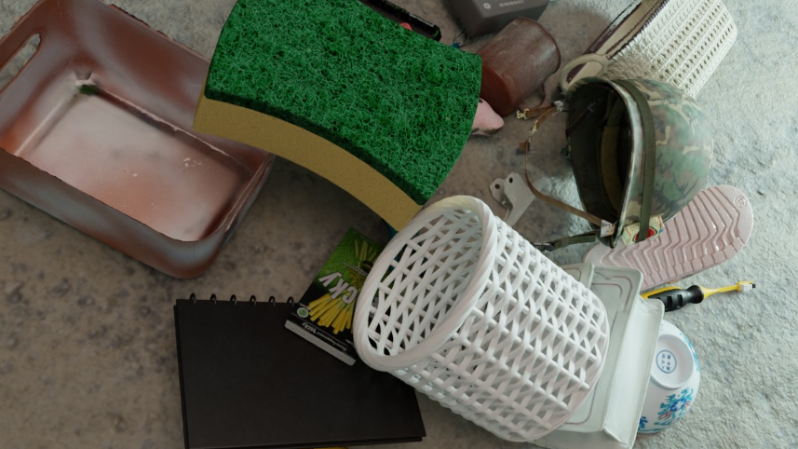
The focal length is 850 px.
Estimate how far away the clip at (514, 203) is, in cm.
106.2
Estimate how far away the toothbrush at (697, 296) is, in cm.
109.8
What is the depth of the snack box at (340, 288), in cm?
91.5
